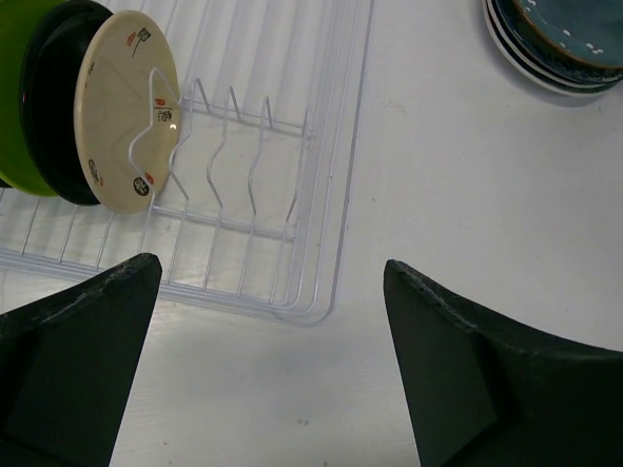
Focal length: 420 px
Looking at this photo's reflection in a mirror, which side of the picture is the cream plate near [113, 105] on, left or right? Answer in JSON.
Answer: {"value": "right"}
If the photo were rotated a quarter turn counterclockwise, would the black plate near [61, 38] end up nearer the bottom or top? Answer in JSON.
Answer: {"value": "bottom"}
